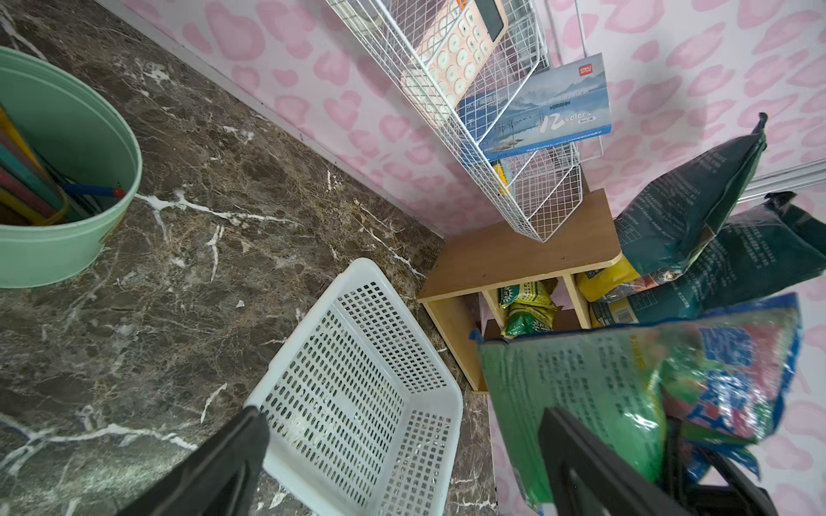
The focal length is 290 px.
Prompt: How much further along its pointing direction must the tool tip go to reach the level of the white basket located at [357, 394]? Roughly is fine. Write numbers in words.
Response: eleven inches

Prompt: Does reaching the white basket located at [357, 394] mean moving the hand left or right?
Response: left

